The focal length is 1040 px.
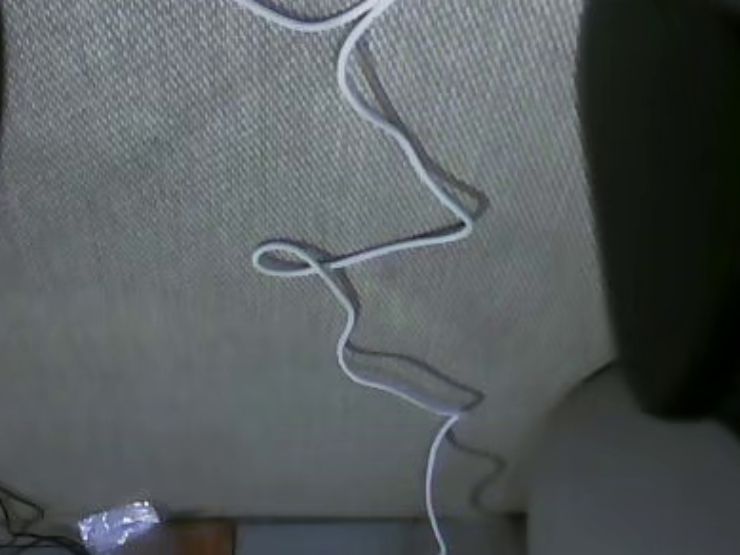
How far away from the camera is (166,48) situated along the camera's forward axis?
78.2cm

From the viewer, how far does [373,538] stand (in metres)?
1.67

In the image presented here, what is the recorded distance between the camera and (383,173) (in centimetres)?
93.3

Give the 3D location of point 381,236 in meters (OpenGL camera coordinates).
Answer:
(0.009, 0.042, -1.018)

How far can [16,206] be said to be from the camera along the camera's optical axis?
92.9 cm

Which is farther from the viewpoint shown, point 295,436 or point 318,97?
point 295,436

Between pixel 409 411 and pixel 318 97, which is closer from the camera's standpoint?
pixel 318 97

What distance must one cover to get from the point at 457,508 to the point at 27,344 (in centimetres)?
72.8

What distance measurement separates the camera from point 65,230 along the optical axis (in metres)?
0.96

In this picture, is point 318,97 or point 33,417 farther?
point 33,417

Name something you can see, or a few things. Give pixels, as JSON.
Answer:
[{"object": "white cable", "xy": [432, 183]}]

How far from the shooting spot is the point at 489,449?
143.7 cm

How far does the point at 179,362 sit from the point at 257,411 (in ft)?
0.50

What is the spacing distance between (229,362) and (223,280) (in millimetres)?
170

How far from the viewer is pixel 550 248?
105.3 centimetres

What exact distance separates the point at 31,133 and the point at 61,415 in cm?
51.7

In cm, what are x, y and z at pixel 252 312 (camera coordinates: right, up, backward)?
(-12.7, -3.5, -111.4)

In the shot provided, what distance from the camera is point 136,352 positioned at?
1164 mm
